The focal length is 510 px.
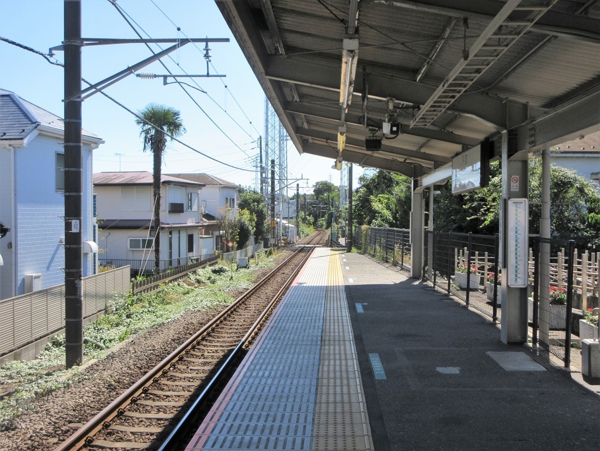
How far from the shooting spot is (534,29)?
5.50m

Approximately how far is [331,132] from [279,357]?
9.13 metres

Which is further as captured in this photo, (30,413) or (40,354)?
(40,354)

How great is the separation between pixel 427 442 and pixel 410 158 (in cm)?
1319

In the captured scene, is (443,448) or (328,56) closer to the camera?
(443,448)

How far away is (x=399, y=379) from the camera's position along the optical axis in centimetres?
692

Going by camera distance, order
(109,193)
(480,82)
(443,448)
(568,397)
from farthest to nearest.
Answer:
(109,193), (480,82), (568,397), (443,448)

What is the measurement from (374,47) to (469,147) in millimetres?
5145

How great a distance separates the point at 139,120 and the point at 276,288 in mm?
12819

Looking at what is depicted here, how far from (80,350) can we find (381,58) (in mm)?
7304

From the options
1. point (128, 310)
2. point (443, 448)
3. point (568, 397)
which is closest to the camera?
point (443, 448)

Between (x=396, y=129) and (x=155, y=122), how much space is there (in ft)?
61.5

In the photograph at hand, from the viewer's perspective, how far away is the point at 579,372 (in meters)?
7.09

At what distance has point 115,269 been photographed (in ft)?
49.6

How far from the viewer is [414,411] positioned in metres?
5.77

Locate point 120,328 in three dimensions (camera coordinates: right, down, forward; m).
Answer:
(-4.30, 2.48, 12.19)

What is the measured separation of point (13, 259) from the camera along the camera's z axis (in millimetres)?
14219

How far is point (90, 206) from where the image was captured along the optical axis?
1767 centimetres

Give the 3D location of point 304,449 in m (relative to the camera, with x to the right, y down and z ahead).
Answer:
(0.04, 2.11, 4.80)

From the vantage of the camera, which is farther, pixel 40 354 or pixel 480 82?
pixel 40 354

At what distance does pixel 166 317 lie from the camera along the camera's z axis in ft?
42.8

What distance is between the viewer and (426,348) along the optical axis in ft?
28.1

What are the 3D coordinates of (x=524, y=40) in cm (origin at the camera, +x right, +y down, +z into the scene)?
(285, -234, 644)
